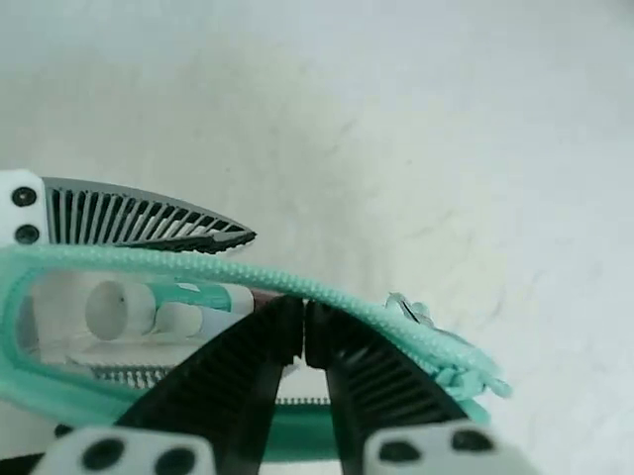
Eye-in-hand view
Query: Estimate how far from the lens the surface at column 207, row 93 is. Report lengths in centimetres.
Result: 28.0 centimetres.
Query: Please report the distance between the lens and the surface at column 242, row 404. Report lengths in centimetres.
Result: The camera is 9.0 centimetres from the surface at column 242, row 404.
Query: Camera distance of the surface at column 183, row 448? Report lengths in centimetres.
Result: 7.4 centimetres from the camera.
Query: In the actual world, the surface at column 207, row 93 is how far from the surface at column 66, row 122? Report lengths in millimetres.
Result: Roughly 86 millimetres in a straight line.
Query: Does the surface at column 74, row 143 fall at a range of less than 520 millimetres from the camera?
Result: Yep.
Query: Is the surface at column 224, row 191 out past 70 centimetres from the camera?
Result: Nope.
